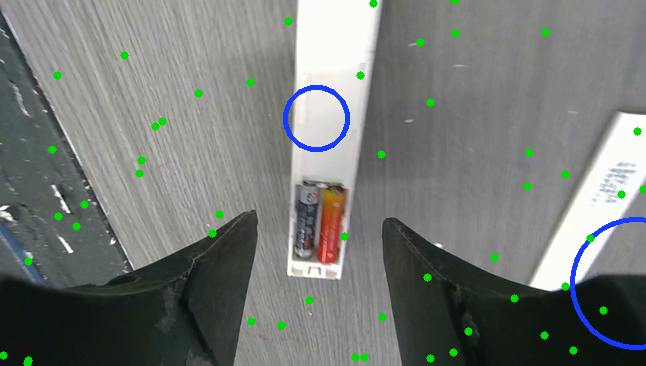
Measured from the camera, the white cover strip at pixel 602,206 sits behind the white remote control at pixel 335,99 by 4.7 cm.
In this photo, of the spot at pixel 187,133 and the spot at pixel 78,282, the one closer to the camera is the spot at pixel 187,133.
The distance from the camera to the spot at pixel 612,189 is 17.4 cm.
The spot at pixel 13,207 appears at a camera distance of 18.6 cm.
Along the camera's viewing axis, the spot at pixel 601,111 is 15.7 cm out.
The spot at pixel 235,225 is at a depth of 12.3 cm.
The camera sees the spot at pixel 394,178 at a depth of 17.6 cm.
